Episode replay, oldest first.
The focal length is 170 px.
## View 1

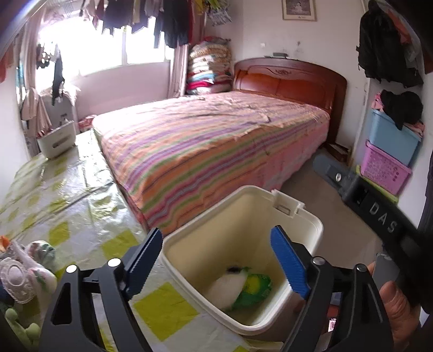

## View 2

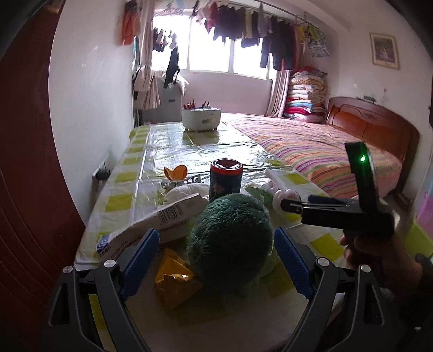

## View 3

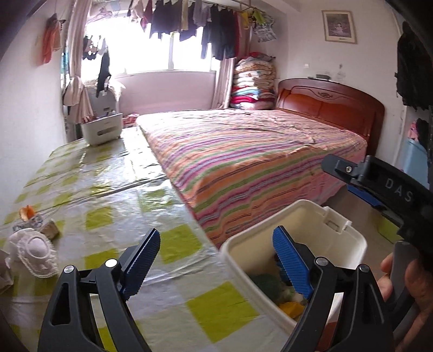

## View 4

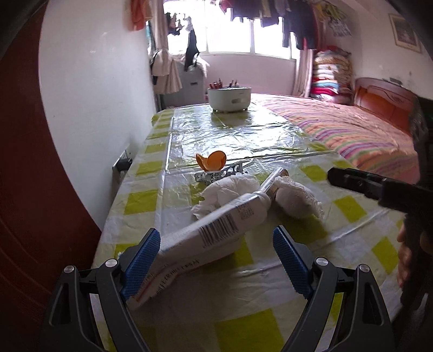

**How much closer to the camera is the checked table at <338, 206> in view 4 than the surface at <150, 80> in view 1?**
201.4 cm.

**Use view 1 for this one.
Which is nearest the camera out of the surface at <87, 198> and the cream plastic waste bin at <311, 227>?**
The cream plastic waste bin at <311, 227>.

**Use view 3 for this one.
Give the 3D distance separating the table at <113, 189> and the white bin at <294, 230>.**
~38.5 cm.

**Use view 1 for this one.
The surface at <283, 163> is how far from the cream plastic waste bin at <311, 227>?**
~61.6 cm.

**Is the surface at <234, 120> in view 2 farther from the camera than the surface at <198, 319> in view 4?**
Yes.

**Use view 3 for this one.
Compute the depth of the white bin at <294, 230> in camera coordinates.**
~29.1 cm.

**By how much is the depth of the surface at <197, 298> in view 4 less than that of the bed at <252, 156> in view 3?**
33.6 cm.

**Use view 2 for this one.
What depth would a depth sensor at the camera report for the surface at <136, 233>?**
~16.8 cm.

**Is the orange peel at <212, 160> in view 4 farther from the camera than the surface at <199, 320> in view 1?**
Yes.

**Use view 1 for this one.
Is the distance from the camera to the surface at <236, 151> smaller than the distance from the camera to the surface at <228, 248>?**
No.

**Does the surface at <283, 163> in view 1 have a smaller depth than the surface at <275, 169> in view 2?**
No.

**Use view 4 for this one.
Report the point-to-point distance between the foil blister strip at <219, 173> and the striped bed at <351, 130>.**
~70.1 cm.

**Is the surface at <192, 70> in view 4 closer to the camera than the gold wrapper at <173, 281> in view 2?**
No.

